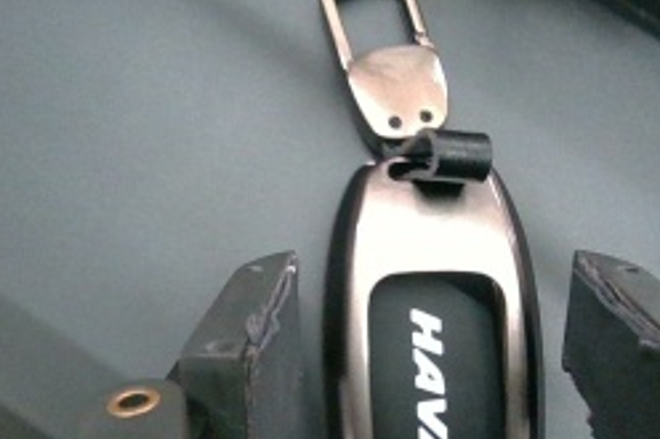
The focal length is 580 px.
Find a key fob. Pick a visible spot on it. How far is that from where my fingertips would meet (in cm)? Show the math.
Where the fingertips would meet: pixel (430, 307), depth ≈ 11.2 cm
Key fob: pixel (435, 309), depth ≈ 9.2 cm
Ahead = object depth - fingertip depth = 9.2 - 11.2 = -2.0 cm
Right of the fingertips ≈ -0.1 cm
Down from the fingertips ≈ -0.1 cm
Total distance = √(ahead² + right² + down²) = √((-2.0)² + (-0.1)² + (-0.1)²) = 2.0 cm
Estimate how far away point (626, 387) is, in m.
0.078
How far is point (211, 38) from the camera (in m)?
0.132
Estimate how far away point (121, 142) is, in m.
0.127
